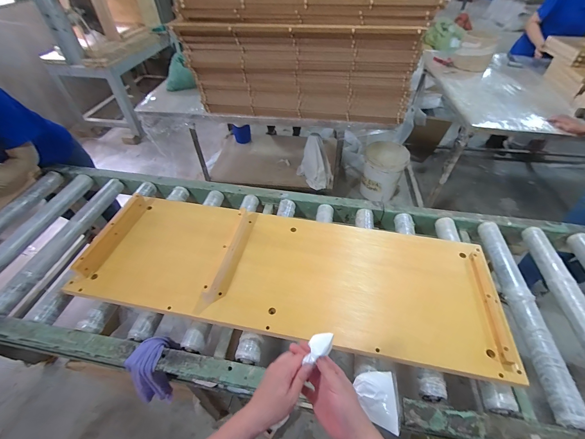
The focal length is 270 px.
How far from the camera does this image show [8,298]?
74.3 centimetres

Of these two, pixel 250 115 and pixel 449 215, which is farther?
pixel 250 115

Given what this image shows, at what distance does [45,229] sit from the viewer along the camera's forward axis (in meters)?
0.95

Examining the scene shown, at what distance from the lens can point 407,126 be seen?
7.662 feet

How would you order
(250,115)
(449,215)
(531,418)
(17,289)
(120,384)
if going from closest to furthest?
(531,418)
(17,289)
(449,215)
(120,384)
(250,115)

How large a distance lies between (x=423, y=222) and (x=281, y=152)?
1.66 m

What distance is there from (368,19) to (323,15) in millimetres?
192

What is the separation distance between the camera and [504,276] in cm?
82.6

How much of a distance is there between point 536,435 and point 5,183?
1645mm

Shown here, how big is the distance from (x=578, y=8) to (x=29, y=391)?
358.9 cm

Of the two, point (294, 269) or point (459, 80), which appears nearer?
point (294, 269)

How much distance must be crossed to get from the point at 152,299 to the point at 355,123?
133.3 centimetres

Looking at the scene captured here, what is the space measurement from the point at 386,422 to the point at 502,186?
2.41m

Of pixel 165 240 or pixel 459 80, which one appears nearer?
pixel 165 240

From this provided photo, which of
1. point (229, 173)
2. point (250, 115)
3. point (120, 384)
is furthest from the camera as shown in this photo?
point (229, 173)

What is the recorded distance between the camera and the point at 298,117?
155.0 cm

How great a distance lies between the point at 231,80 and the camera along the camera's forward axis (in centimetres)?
143.7

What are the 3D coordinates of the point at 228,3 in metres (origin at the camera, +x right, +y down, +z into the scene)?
(-0.278, -0.939, 1.165)

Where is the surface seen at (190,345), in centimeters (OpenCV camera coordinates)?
(-26.0, 32.2, 68.4)

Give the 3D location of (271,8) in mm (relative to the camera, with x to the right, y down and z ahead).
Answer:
(-93, -918, 1166)

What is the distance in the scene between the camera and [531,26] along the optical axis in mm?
1826

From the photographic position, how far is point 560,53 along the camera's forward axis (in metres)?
1.61

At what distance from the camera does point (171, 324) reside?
1059 mm
